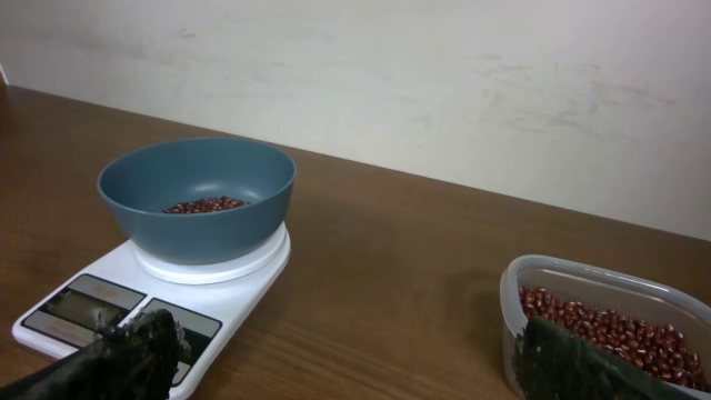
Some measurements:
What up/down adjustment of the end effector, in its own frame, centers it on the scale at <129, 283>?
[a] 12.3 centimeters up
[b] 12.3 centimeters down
b

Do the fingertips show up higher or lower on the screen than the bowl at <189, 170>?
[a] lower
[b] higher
a

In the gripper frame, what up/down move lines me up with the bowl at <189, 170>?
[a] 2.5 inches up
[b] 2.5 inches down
b

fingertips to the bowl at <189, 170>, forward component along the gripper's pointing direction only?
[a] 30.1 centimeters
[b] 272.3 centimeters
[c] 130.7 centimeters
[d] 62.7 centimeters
a

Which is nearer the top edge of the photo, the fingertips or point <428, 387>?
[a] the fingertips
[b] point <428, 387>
a

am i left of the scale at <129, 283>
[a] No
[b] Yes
a

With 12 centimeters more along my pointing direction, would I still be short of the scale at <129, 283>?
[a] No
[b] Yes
b

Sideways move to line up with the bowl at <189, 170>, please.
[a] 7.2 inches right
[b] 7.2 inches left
b

